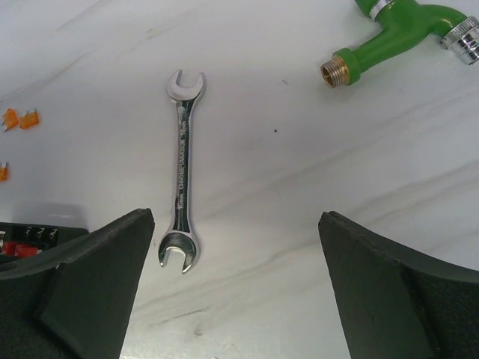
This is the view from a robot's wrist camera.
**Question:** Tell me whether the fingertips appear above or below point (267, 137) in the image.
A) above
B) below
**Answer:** B

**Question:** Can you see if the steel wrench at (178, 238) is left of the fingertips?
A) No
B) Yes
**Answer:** B

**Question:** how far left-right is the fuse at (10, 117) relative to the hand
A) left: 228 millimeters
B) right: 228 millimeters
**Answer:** A

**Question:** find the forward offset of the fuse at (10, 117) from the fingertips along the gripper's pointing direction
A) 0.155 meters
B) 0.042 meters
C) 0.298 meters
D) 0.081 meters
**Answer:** A

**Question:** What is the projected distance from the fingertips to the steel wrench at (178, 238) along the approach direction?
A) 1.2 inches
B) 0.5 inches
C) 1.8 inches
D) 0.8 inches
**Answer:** A

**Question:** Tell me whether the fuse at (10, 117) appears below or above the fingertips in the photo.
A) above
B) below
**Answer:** A

